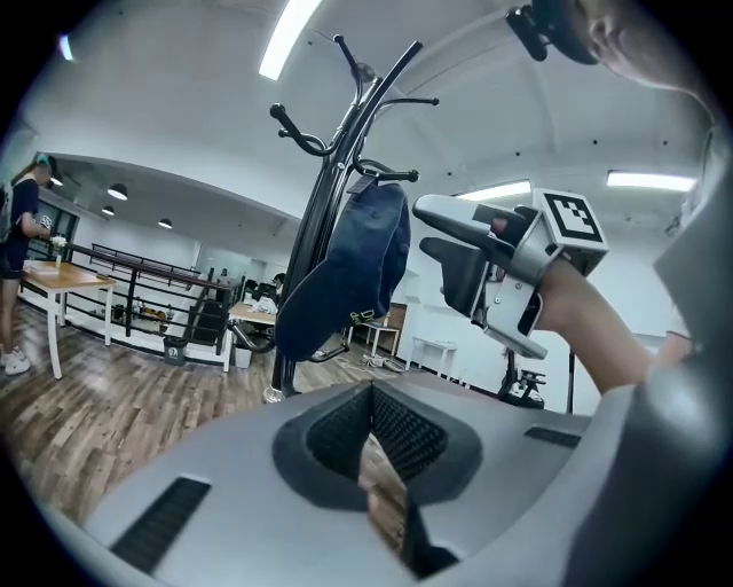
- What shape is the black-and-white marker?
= The black-and-white marker is square.
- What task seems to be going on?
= Handling a cap at a coat rack
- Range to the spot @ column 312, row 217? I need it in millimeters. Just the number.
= 234
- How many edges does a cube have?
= Twelve edges
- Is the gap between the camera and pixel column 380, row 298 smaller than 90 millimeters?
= Nope
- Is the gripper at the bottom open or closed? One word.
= Open
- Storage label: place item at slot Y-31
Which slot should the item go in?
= The item should go in slot Y-31.
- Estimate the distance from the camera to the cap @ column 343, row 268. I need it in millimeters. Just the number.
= 170
